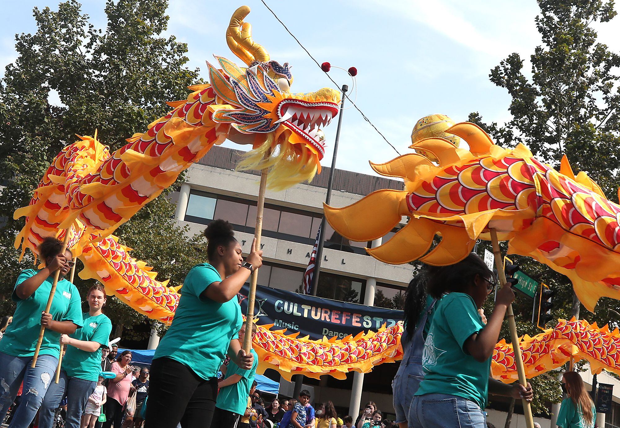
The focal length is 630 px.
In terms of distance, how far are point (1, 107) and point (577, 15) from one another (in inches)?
549

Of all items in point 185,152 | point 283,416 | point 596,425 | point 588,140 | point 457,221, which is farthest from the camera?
point 596,425

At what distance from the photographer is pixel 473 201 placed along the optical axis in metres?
3.75

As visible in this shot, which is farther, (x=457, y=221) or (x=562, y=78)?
(x=562, y=78)

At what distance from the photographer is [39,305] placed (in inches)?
181

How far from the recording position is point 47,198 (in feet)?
21.6

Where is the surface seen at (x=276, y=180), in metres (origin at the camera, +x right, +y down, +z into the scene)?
(-0.26, -0.26, 4.90)

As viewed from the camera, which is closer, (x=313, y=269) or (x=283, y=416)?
(x=283, y=416)

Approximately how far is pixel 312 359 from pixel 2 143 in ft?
31.5

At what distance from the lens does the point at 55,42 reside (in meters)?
15.1

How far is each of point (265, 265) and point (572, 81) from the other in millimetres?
14700

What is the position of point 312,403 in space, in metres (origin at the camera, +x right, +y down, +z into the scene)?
(0.09, 7.42, 24.80)

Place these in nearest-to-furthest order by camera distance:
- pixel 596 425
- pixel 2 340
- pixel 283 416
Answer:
pixel 2 340, pixel 283 416, pixel 596 425

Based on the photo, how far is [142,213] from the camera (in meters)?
14.8

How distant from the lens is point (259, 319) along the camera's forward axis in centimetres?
1089

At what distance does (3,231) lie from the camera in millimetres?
14227

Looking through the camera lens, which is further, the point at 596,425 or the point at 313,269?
the point at 596,425

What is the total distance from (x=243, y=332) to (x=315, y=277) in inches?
474

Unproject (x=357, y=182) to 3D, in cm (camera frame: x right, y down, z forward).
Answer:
(204, -135, 2692)

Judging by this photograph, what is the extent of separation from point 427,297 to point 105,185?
125 inches

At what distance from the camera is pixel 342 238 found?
2673 centimetres

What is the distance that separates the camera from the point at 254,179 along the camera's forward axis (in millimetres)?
24766

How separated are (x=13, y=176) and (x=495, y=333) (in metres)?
13.7
